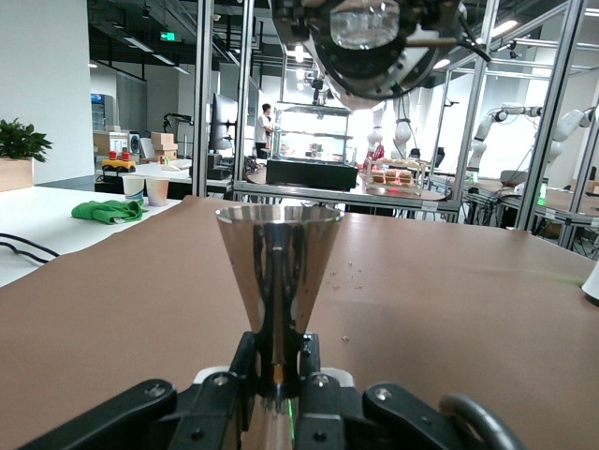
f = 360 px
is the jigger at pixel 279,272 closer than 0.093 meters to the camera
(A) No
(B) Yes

A

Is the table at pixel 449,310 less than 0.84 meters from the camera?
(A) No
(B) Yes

B

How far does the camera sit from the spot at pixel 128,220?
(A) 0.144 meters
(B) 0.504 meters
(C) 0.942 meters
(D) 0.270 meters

C

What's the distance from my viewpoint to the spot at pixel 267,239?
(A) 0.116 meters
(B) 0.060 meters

A

